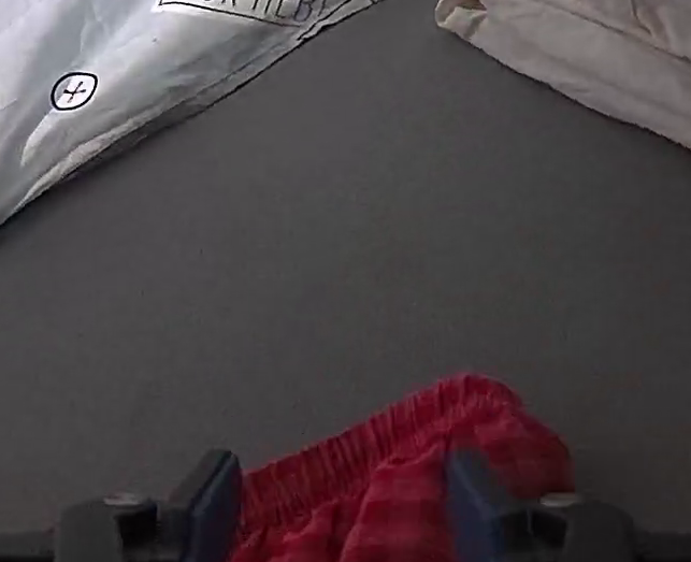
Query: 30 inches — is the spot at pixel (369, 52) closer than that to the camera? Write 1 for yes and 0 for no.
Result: 1
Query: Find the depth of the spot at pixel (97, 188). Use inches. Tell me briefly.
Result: About 16.3 inches.
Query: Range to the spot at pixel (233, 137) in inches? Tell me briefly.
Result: Maybe 15.8 inches.
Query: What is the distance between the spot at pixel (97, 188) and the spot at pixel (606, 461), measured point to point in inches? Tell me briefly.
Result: About 11.8 inches apart.
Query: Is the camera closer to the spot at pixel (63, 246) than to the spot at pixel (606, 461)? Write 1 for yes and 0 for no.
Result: 0
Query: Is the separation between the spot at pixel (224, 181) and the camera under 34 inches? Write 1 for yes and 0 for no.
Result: 1
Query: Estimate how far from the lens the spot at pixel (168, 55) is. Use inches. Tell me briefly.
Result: About 16.5 inches.
